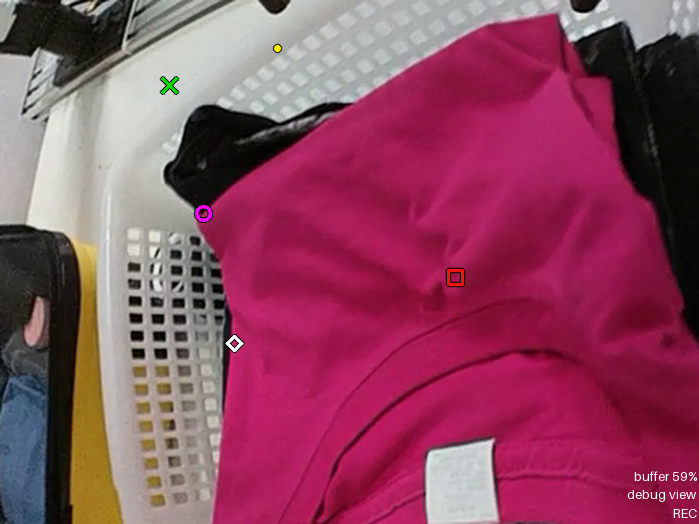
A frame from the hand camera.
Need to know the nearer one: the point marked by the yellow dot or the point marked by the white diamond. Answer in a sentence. Weighing the point marked by the yellow dot against the point marked by the white diamond for camera distance, the nearer is the point marked by the yellow dot.
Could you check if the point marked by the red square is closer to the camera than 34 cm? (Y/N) Y.
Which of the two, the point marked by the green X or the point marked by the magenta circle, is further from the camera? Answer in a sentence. In terms of distance to the camera, between the point marked by the green X and the point marked by the magenta circle the larger belongs to the point marked by the green X.
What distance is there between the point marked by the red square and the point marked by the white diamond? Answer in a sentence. The point marked by the red square and the point marked by the white diamond are 15 cm apart.
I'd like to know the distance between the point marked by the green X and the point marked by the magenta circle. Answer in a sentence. The distance of the point marked by the green X from the point marked by the magenta circle is about 25 cm.
